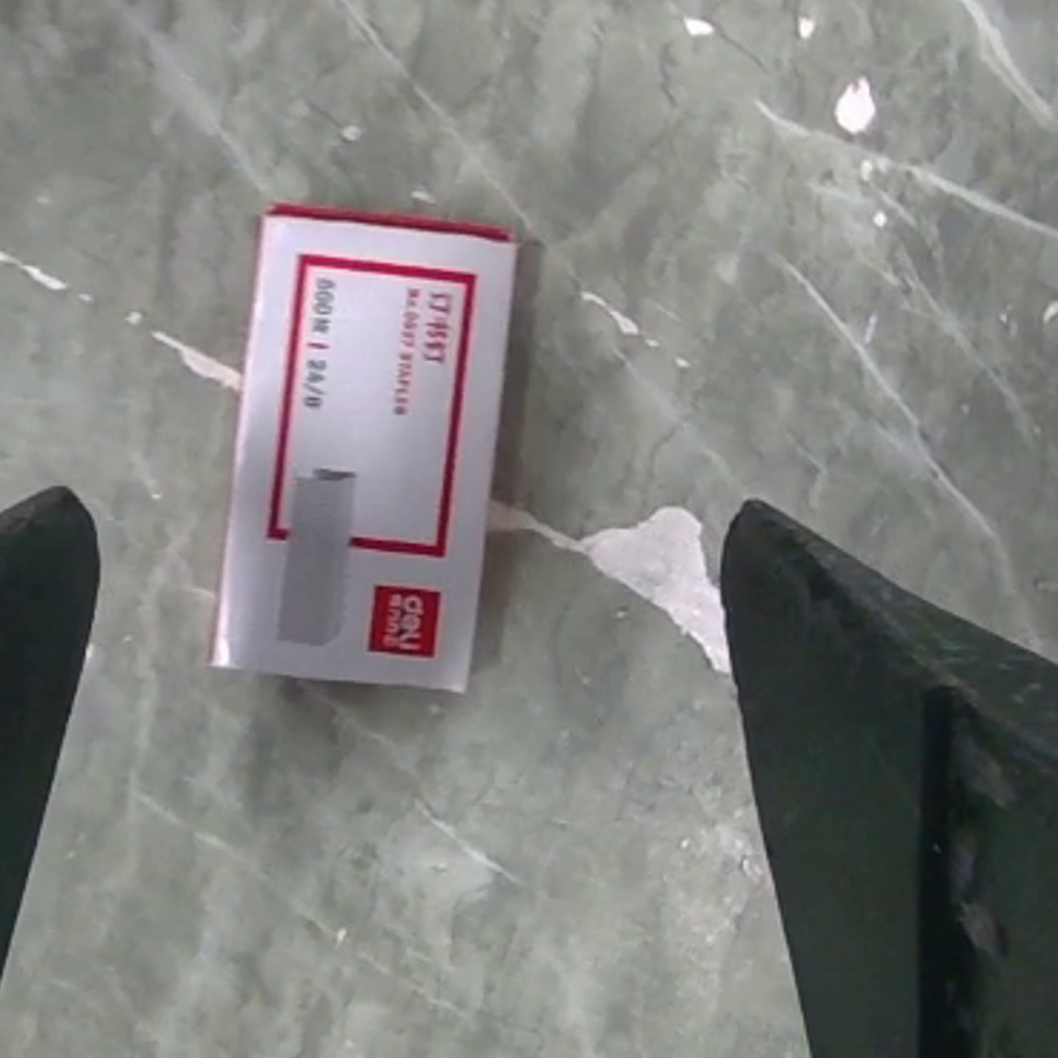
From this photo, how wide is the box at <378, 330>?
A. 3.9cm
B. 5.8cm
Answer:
A
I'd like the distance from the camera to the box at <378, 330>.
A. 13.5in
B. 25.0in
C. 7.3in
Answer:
C
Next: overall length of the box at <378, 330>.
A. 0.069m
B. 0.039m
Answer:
A
